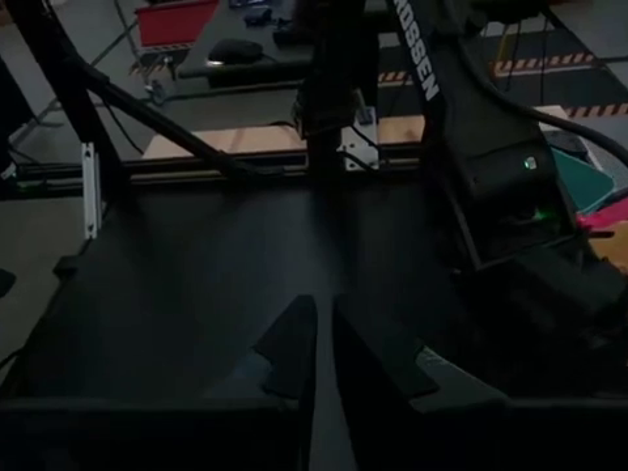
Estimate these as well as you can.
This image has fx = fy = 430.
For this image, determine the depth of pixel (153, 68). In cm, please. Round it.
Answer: 286 centimeters.
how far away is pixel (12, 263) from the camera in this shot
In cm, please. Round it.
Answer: 182 centimeters.
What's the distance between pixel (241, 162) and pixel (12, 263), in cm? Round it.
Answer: 171 centimeters.
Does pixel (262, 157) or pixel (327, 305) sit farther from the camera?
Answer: Pixel (262, 157).
